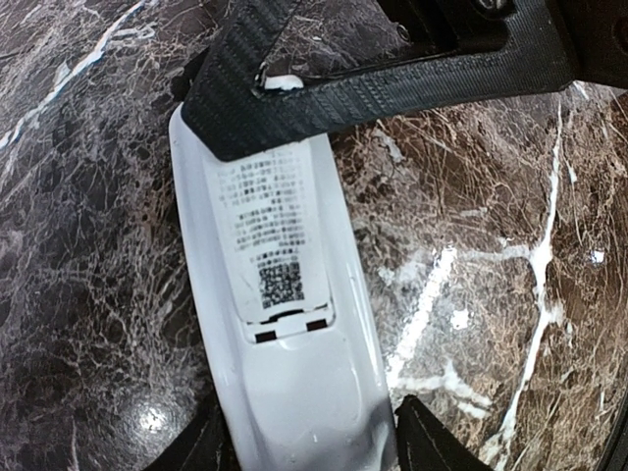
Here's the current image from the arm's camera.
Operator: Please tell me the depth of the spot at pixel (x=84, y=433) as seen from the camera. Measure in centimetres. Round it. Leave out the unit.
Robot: 9
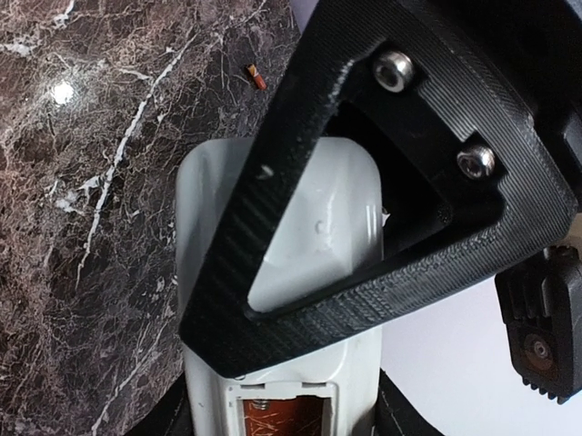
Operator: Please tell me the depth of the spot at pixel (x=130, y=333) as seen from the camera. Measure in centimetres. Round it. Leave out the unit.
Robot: 27
